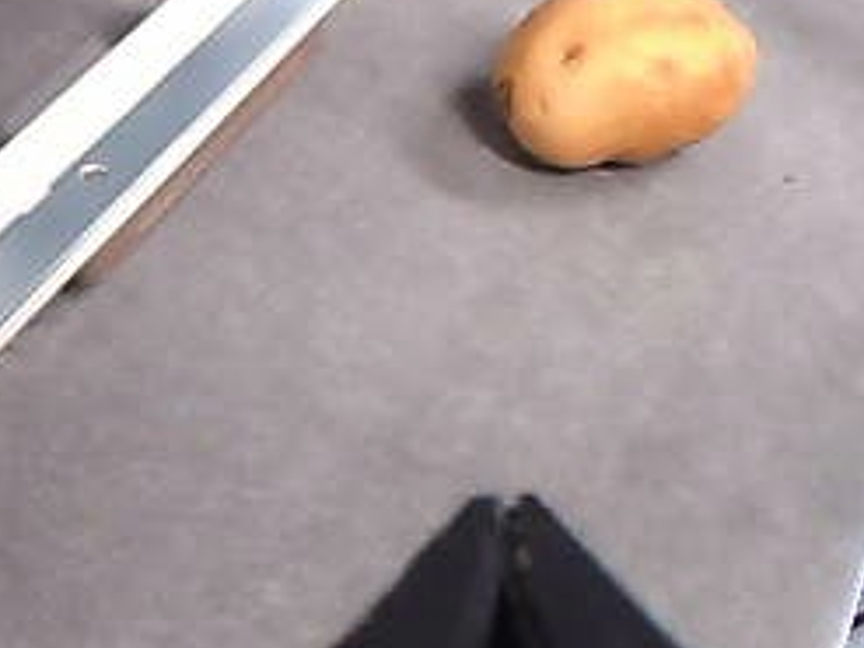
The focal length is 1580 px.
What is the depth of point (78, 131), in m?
0.45
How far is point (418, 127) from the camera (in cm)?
55.0
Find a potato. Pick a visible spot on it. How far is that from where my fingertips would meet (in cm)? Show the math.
Where the fingertips would meet: pixel (515, 611), depth ≈ 12.3 cm
Potato: pixel (627, 68), depth ≈ 52.1 cm
Forward = object depth − fingertip depth = 52.1 − 12.3 = 39.8 cm
Right of the fingertips ≈ 4.0 cm
Down from the fingertips ≈ -8.3 cm
Total distance = √(forward² + right² + down²) = √(39.8² + 4.0² + (-8.3)²) = 40.9 cm
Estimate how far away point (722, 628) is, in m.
0.45
